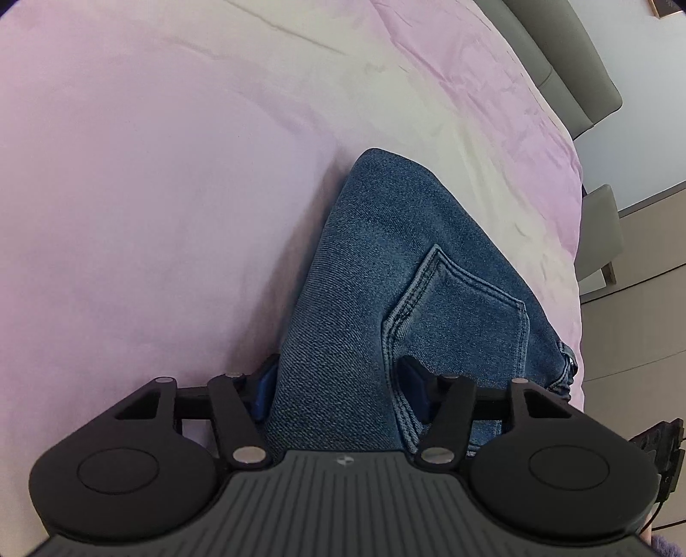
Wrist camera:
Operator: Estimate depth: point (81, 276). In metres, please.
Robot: 0.094m
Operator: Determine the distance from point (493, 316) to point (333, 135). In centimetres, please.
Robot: 16.2cm
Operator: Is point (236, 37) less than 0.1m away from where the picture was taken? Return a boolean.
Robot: false
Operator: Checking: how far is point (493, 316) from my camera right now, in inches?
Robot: 7.6in
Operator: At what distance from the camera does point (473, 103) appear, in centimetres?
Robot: 43.7cm
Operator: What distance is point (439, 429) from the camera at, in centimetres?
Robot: 7.0cm
